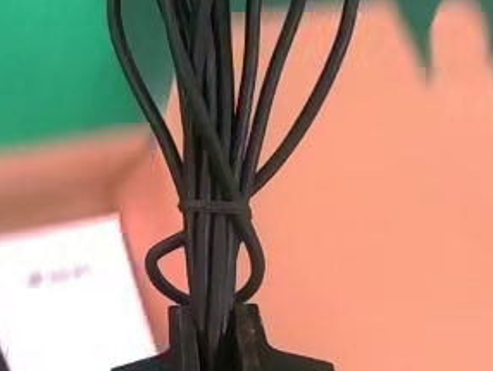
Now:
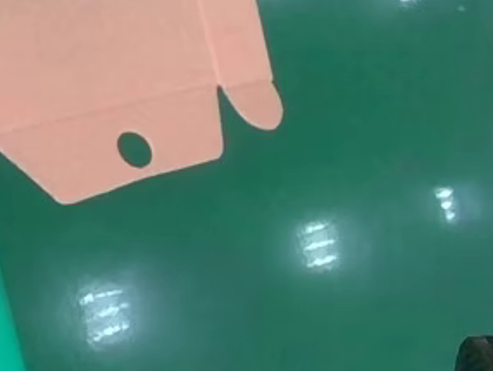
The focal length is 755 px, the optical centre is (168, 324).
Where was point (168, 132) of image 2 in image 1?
out of view
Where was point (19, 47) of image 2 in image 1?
out of view
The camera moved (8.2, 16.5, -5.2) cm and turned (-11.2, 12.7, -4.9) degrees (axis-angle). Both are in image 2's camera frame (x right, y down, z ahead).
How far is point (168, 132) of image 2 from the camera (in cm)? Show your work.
Same point in image 1: out of view, so can't triangulate
Depth by eye: about 44.7 cm
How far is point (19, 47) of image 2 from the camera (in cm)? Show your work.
Same point in image 1: out of view, so can't triangulate
Depth by eye: about 39.2 cm
